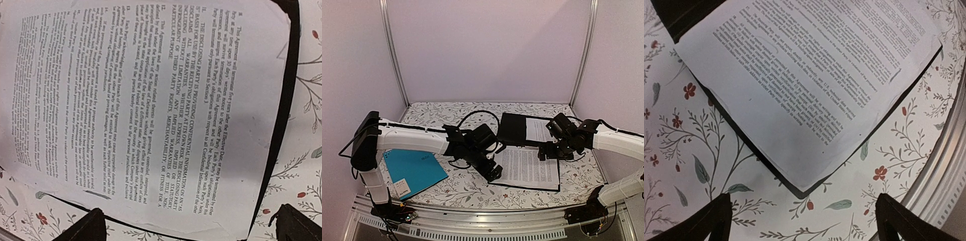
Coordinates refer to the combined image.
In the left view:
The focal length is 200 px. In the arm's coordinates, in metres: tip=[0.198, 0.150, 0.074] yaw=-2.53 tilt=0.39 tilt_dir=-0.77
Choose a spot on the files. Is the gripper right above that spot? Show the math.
Files: at (152, 93)
Where the gripper would land: (197, 177)
Offset right in the image ≈ -0.032 m
Offset up in the image ≈ 0.066 m
Image right, in the arm's axes = (cos(yaw), sin(yaw)) = (cos(-2.53), sin(-2.53)) = (-0.819, -0.574)
Image up, in the arm's axes = (-sin(yaw), cos(yaw)) = (0.574, -0.819)
Move = offset right · image right + offset up · image up = -0.032 · (-0.819, -0.574) + 0.066 · (0.574, -0.819) = (0.064, -0.036) m
Target = tip + move = (0.198, 0.150) + (0.064, -0.036) = (0.262, 0.114) m
Distance to move = √(0.064² + (-0.036)²) = 0.073 m
Lined up (within 0.02 m)? 0.073 ≥ 0.02, so no
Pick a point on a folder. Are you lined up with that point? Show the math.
Folder: at (281, 123)
Where the gripper would land: (197, 177)
Offset right in the image ≈ 0.069 m
Offset up in the image ≈ 0.041 m
Image right, in the arm's axes = (cos(yaw), sin(yaw)) = (cos(-2.53), sin(-2.53)) = (-0.819, -0.574)
Image up, in the arm's axes = (-sin(yaw), cos(yaw)) = (0.574, -0.819)
Move = offset right · image right + offset up · image up = 0.069 · (-0.819, -0.574) + 0.041 · (0.574, -0.819) = (-0.033, -0.073) m
Target = tip + move = (0.198, 0.150) + (-0.033, -0.073) = (0.165, 0.077) m
Distance to move = √((-0.033)² + (-0.073)²) = 0.080 m
Lined up (within 0.02 m)? 0.080 ≥ 0.02, so no
